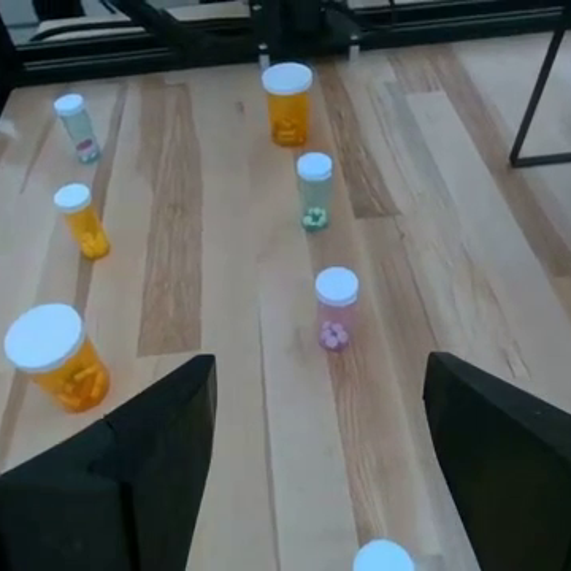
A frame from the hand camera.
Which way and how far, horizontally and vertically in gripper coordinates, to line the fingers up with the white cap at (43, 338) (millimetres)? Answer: Left 147 millimetres, down 78 millimetres
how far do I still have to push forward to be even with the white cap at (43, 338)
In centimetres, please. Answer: About 17.5 centimetres
